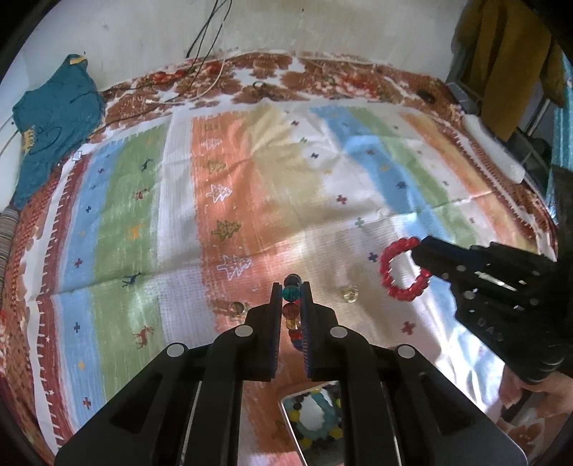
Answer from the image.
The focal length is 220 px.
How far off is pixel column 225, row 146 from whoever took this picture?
390 millimetres
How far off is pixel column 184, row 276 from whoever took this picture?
244 millimetres
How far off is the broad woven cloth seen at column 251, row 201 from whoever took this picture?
329 millimetres
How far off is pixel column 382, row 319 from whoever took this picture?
255 millimetres
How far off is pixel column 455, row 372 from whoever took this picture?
202 millimetres
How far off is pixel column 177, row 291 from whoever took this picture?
238 millimetres
